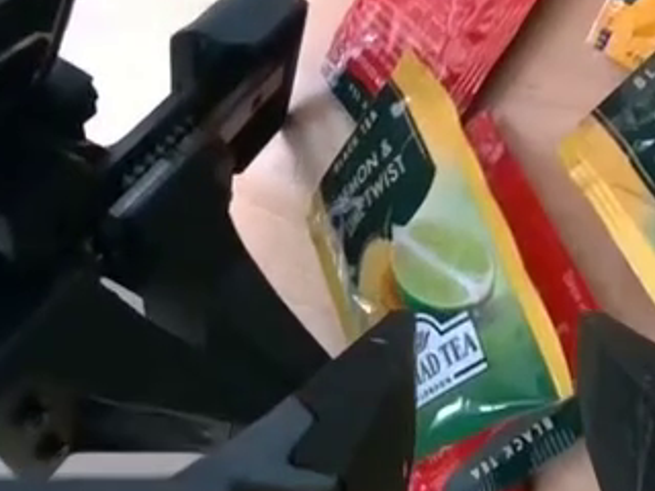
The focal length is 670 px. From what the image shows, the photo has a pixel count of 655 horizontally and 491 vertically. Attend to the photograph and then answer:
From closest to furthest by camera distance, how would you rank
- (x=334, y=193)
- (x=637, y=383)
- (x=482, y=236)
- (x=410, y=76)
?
1. (x=637, y=383)
2. (x=482, y=236)
3. (x=410, y=76)
4. (x=334, y=193)

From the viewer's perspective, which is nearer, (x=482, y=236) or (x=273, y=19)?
(x=482, y=236)

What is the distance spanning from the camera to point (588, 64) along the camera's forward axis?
137 millimetres

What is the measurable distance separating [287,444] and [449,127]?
0.313ft

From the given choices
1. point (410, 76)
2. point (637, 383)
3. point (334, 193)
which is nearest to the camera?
point (637, 383)

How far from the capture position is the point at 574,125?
0.452 feet

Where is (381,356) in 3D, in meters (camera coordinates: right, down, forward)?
(0.007, 0.014, 0.084)

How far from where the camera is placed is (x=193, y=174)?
157 millimetres

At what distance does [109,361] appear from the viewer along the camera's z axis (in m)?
0.140

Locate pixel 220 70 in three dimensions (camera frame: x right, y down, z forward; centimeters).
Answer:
(-2.7, -4.6, 18.0)

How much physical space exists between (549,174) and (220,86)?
0.299ft

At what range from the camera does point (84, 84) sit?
15.9 cm

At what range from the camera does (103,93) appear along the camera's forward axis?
1.181 ft

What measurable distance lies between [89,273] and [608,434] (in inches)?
3.96

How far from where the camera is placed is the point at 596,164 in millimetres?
126

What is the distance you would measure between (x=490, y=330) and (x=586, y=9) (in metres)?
0.074

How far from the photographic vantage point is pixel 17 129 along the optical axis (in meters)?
0.147

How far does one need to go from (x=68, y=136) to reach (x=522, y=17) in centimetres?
10.4

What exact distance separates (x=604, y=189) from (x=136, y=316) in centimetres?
9.8

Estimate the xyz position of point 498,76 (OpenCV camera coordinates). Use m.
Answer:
(0.041, -0.041, 0.157)

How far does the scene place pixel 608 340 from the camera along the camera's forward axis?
3.49 inches
